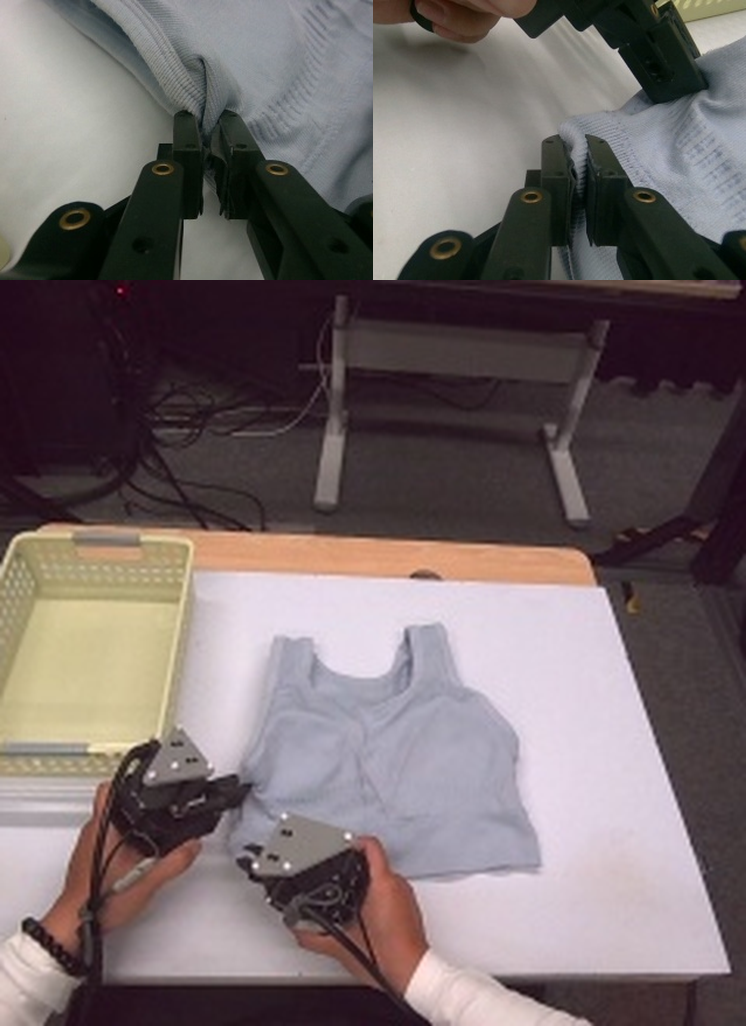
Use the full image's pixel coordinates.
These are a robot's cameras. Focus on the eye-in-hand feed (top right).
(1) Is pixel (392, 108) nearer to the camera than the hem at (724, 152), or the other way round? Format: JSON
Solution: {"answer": "hem at (724, 152)"}
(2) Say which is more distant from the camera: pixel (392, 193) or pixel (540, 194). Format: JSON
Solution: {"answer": "pixel (392, 193)"}
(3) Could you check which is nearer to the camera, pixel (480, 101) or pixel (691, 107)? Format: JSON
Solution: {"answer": "pixel (691, 107)"}
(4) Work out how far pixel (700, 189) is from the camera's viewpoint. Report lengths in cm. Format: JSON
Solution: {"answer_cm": 11.0}
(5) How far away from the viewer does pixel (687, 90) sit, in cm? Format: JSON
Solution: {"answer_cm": 10.7}
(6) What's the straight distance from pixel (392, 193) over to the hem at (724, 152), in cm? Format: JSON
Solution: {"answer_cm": 14.6}
